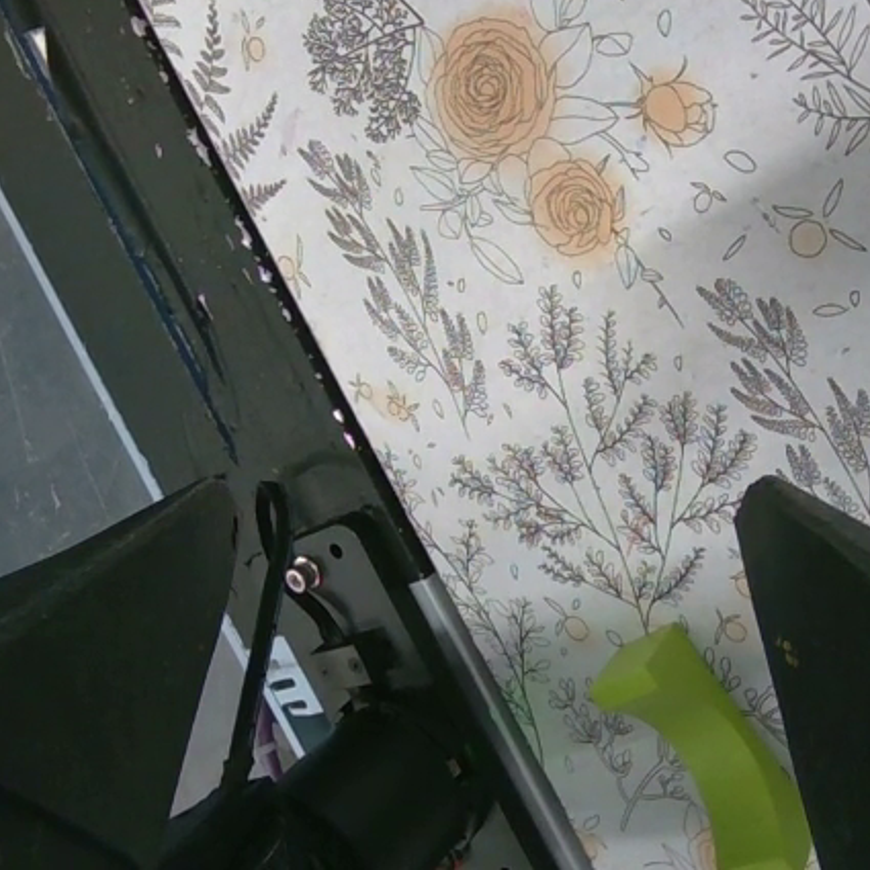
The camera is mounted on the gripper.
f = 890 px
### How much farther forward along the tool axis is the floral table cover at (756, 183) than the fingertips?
Roughly 10.1 centimetres.

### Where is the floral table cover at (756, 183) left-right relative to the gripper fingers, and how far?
6.7 centimetres right.

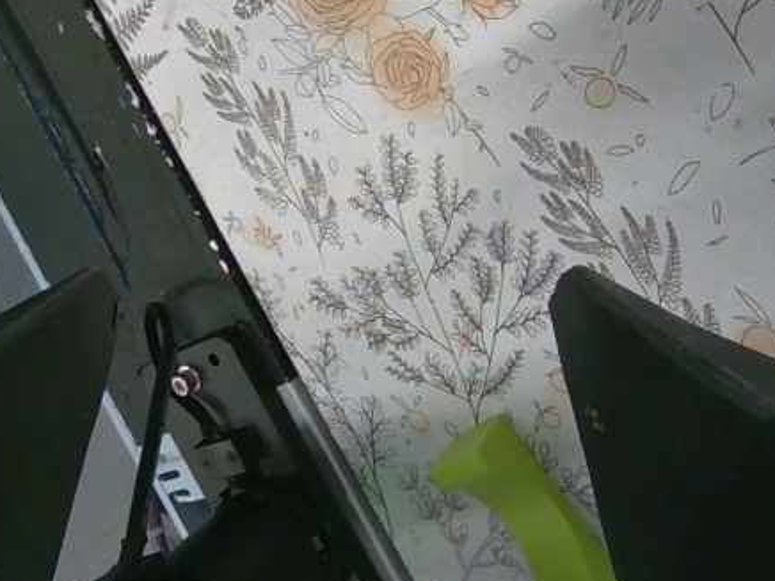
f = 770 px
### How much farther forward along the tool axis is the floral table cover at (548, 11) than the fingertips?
Roughly 11.0 centimetres.

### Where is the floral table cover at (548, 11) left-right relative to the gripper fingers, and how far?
6.5 centimetres right.

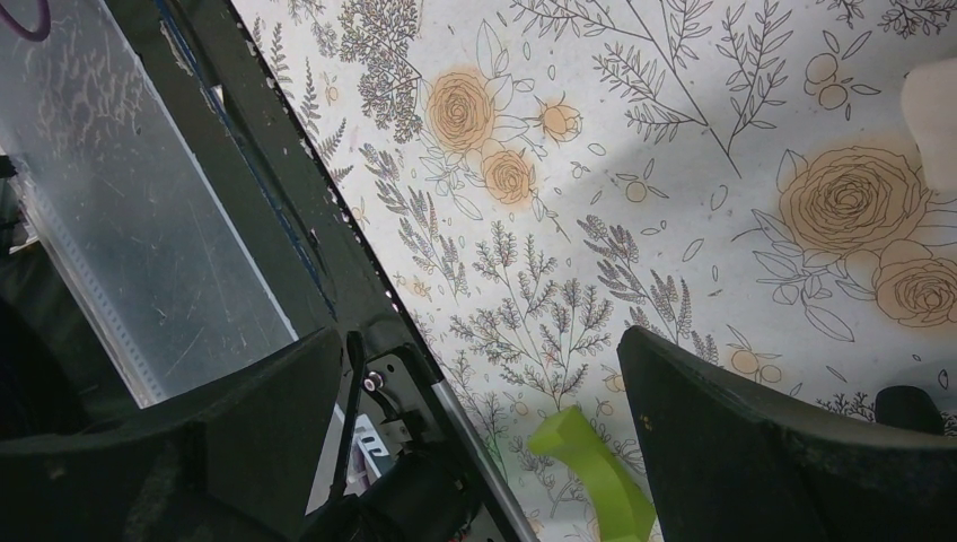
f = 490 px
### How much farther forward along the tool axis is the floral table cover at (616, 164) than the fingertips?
Roughly 9.5 centimetres.

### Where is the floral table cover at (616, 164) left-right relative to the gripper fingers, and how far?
6.0 centimetres right.

